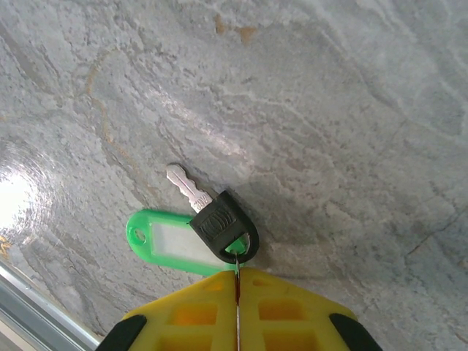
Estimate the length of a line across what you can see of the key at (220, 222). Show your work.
Real size ≈ 4.1 cm
Edges: (171, 163), (250, 258)
Apparent size = √((250 - 171)² + (258 - 163)²) = 124 px
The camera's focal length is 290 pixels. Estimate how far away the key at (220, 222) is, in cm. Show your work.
Depth = focal length × real size / apparent size = 290 × 4.1 / 124 = 9.6 cm
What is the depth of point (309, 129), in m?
0.077
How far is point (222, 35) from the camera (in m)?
0.075
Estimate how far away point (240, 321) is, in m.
0.062
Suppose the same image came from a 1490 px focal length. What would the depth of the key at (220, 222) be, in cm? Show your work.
Depth = focal length × real size / apparent size = 1490 × 4.1 / 124 = 49.3 cm
